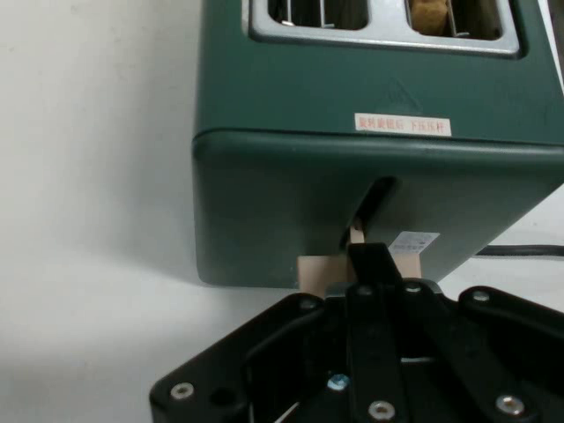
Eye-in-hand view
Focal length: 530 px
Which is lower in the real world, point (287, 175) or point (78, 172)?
point (78, 172)
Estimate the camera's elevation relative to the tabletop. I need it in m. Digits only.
0.290
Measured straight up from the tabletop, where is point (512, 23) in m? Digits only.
0.157
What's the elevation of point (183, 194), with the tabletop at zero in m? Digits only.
0.000
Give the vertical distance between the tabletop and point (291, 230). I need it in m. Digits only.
0.095
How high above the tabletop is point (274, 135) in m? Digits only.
0.155
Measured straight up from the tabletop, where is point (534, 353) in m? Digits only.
0.159
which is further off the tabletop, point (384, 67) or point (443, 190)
point (384, 67)
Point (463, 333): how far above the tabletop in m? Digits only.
0.176
